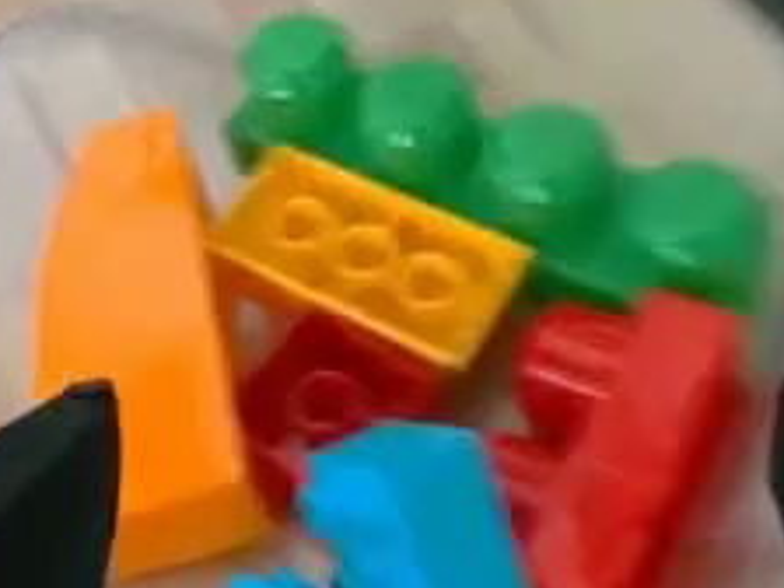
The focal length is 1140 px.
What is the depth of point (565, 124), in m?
0.251
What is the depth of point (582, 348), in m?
0.221
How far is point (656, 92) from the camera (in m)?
0.291
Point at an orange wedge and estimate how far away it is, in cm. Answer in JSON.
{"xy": [141, 344], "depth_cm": 22.3}
